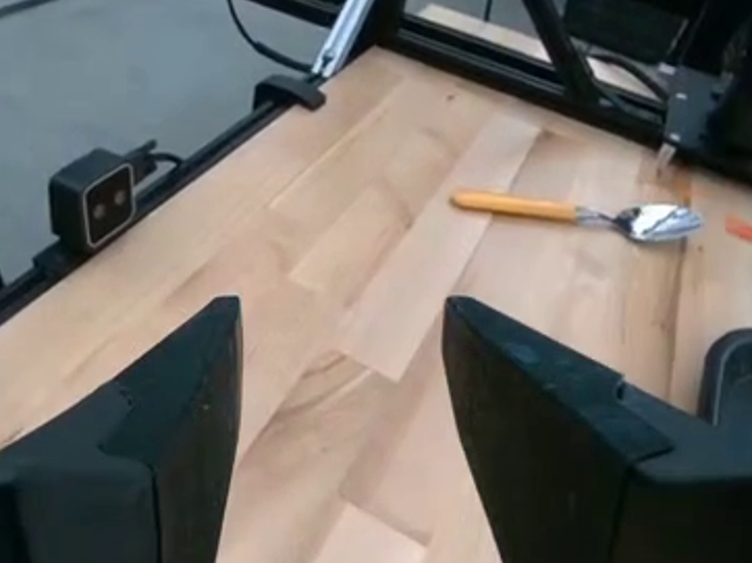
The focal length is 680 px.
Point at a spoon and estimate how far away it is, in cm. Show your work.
Pixel: (651, 223)
Edge pixels: (475, 211), (699, 226)
Size in the image = sqrt((699 - 475)^2 + (226 - 211)^2) = 225 px
Physical size: about 18.1 cm
Distance = focal length * physical size / size in the image = 680 * 18.1 / 225 = 54.7 cm
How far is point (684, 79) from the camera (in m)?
0.70
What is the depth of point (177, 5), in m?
2.89
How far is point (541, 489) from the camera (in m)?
0.07
